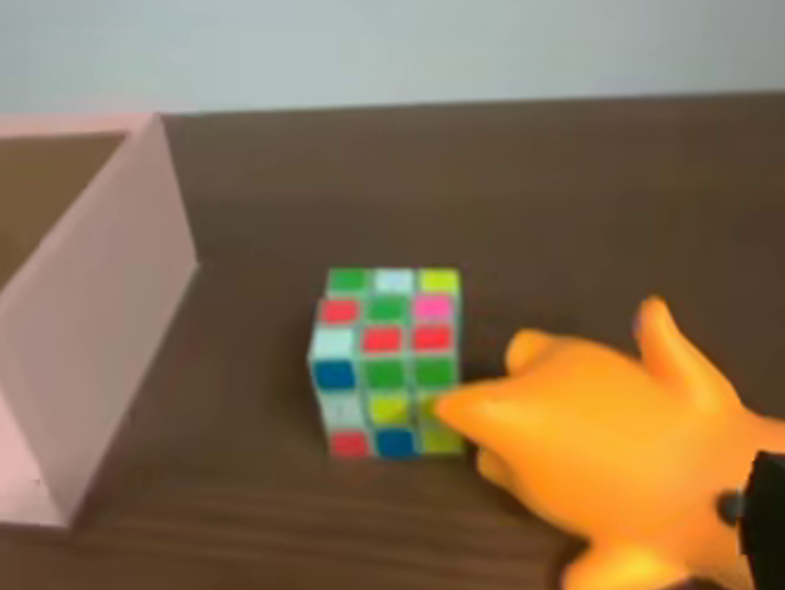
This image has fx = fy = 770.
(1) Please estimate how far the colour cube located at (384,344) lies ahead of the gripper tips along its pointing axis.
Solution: 17.8 centimetres
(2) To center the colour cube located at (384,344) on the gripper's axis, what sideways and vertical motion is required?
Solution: right: 1.8 centimetres / down: 9.4 centimetres
